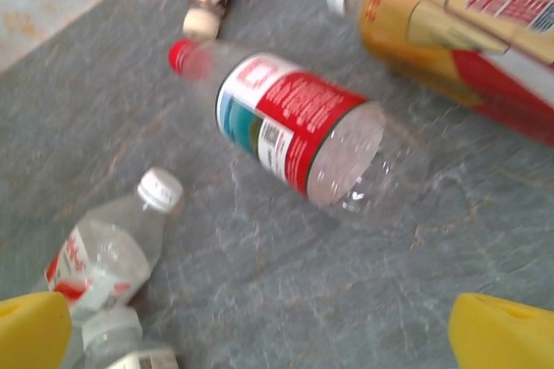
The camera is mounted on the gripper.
(1) On which side should I place a label so it stays clear of the white cap seen at 159,188, right or left? Answer in JSON.
Solution: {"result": "right"}
(2) If you rescaled a life-size picture of the white cap seen at 159,188 to the real size of the red-labelled bottle seen at 327,140, would it get bigger? Answer in JSON.
Solution: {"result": "yes"}
(3) If the camera had to dodge the white cap seen at 159,188, which way should it dodge, right or left? Answer in JSON.
Solution: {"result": "right"}
(4) Would the red-labelled bottle seen at 327,140 take up more room on the table than the white cap seen at 159,188? Answer in JSON.
Solution: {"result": "yes"}
